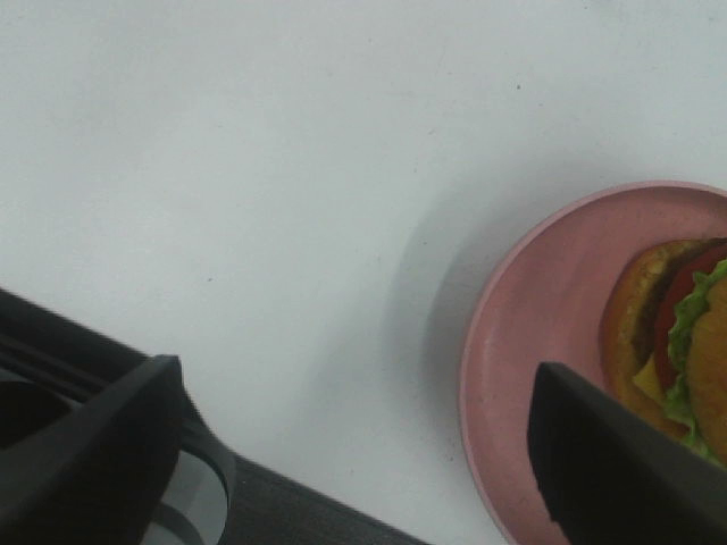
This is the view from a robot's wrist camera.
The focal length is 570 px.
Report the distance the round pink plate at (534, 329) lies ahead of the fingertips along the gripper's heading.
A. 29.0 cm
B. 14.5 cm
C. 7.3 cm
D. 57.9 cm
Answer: B
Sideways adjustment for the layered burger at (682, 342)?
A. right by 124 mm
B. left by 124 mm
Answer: A
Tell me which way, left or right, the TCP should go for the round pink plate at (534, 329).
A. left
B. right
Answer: B
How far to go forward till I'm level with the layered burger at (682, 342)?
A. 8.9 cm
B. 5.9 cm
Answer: A
